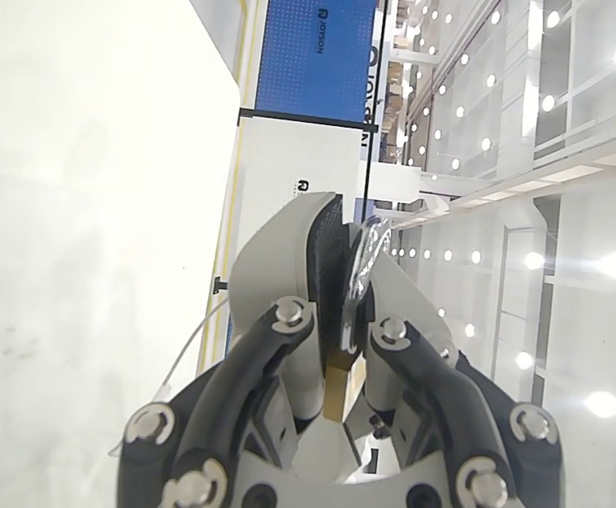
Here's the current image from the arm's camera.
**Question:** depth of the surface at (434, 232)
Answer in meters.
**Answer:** Looks like 7.064 meters.

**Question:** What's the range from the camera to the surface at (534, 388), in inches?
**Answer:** Depth: 191.9 inches.

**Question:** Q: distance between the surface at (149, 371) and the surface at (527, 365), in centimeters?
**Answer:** 564.4 centimeters

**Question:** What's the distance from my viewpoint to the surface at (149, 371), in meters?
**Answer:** That's 0.514 meters.

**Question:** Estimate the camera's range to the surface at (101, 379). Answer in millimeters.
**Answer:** I'd estimate 392 millimeters.

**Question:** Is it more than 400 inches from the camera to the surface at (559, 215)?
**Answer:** No.

